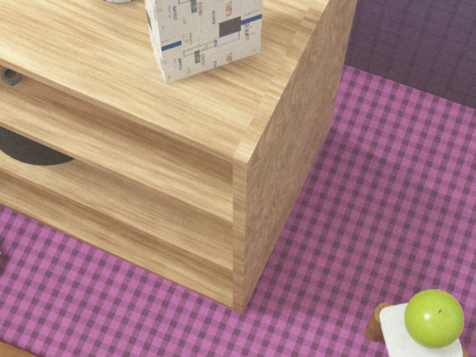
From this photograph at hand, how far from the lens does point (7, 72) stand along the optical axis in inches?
40.04

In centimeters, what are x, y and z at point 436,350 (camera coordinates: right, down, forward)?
(24.3, 21.0, 115.3)

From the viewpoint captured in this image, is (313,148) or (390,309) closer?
(390,309)

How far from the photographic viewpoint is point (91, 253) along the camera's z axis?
1.29 m

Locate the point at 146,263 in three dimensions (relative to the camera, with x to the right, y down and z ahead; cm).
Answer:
(-12.4, 11.5, 127.4)

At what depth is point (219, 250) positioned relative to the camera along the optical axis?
3.651 ft

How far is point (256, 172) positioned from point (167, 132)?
3.98 inches

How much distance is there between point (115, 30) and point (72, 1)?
0.05 meters

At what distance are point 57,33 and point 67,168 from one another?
1.067 ft

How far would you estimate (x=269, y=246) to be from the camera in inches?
48.88

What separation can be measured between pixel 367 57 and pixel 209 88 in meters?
1.03

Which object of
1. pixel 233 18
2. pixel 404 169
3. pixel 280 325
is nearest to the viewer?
pixel 233 18

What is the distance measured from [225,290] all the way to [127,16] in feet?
1.66

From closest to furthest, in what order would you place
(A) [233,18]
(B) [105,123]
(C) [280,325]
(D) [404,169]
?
(A) [233,18]
(B) [105,123]
(C) [280,325]
(D) [404,169]

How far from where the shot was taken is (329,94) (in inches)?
46.91

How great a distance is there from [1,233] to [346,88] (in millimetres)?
538

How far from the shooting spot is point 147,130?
0.99m

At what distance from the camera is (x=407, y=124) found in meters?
1.37

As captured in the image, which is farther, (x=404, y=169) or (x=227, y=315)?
(x=404, y=169)

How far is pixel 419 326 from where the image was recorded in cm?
110.8

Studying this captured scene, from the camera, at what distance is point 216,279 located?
4.154 ft

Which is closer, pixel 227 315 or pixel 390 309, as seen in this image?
pixel 390 309

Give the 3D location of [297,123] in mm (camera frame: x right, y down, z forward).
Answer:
(63, -58, 1006)
